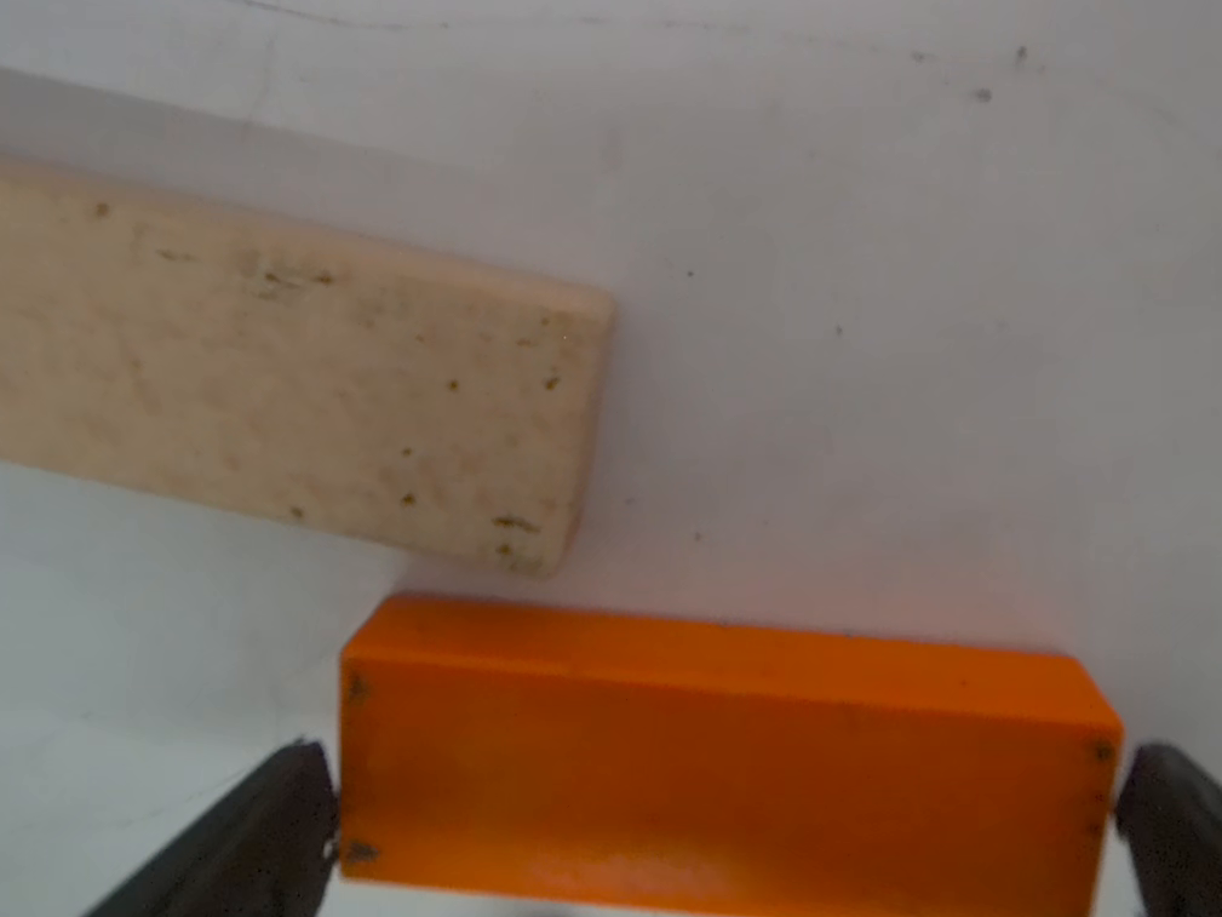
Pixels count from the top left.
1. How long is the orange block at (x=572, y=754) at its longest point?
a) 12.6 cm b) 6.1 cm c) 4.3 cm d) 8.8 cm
d
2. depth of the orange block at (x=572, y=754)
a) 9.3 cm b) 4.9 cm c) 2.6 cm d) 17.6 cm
a
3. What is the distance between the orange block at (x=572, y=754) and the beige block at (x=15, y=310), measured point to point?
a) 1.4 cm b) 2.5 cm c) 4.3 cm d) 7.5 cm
d
